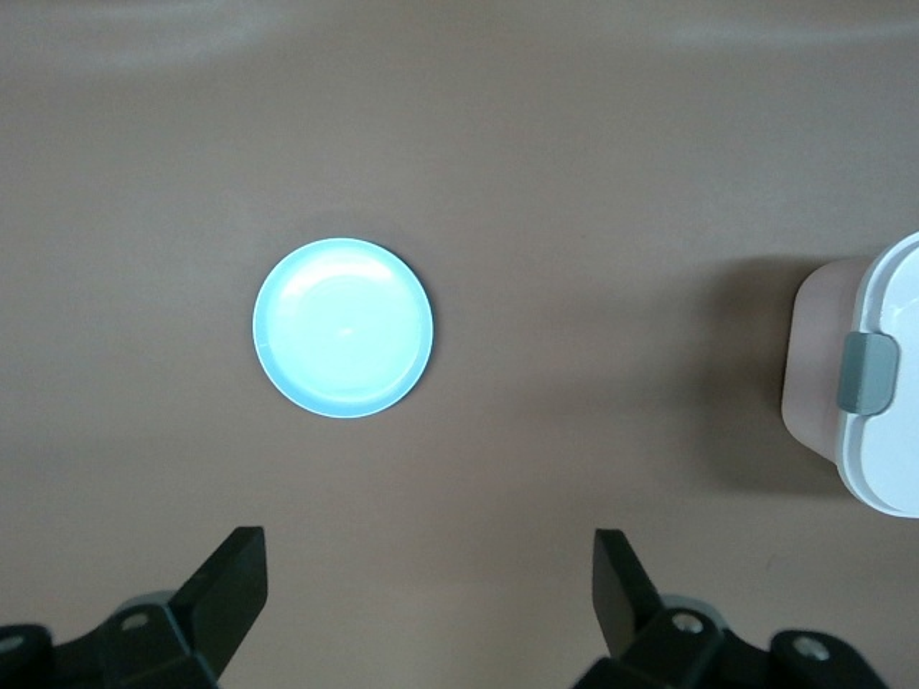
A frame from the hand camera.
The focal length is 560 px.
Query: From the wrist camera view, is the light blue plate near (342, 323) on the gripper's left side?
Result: Yep
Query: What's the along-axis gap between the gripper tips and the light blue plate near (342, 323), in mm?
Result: 426 millimetres from the fingertips.
